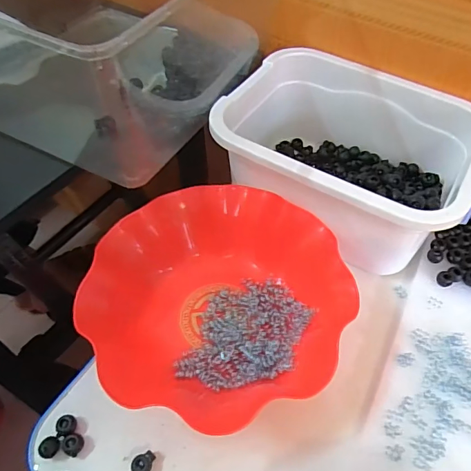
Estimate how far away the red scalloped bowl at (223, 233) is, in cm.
38.6
